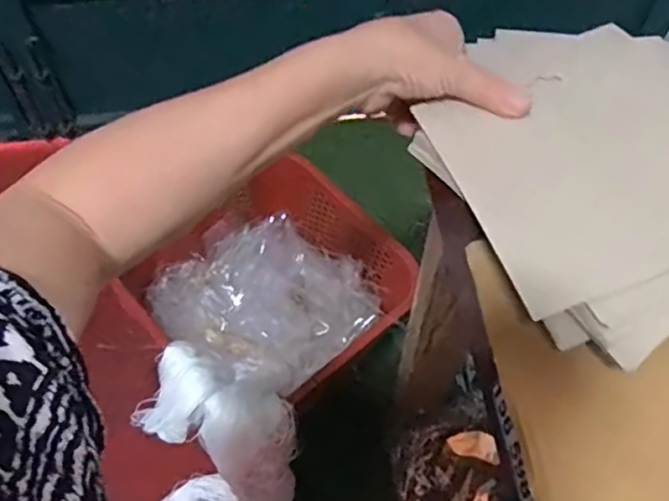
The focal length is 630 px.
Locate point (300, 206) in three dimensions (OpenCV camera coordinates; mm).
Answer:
(-62, -81, 1159)

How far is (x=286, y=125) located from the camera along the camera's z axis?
395mm

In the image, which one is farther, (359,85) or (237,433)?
(237,433)

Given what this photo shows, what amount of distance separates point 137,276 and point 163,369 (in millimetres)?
247

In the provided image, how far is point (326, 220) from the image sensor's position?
3.746 ft

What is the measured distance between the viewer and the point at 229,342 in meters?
1.081

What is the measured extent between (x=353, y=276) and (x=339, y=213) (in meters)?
0.120

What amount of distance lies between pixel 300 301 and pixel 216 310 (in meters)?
0.147

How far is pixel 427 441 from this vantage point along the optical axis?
116.7 cm

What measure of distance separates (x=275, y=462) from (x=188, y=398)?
0.153m

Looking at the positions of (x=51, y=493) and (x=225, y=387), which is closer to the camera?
(x=51, y=493)

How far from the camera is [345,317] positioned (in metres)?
1.077

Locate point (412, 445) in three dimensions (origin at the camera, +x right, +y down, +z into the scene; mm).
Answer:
(143, 361, 1169)

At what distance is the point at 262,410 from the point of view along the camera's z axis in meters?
0.848

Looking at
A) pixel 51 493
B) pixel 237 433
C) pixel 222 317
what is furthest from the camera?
pixel 222 317

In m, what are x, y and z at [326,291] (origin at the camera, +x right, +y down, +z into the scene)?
(-0.014, 0.073, 1.105)

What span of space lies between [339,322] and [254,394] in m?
0.249

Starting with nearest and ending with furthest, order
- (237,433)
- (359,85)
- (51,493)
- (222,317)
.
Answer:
(51,493), (359,85), (237,433), (222,317)

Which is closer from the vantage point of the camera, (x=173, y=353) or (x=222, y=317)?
(x=173, y=353)

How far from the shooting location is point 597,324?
1.193 feet

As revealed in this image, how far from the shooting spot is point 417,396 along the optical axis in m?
1.183

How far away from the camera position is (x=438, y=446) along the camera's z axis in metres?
1.158

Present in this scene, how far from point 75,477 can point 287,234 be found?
0.910 meters
